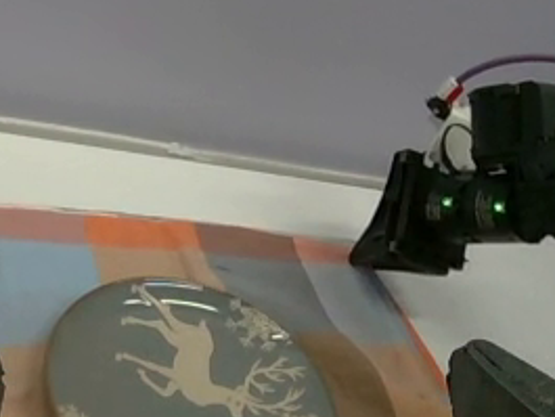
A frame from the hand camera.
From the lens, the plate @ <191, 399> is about 56.4 centimetres away.
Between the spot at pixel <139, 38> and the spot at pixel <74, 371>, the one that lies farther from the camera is the spot at pixel <139, 38>.
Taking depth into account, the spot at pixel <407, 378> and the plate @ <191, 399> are 20.4 centimetres apart.
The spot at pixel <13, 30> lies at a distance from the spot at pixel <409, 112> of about 42.7 centimetres.
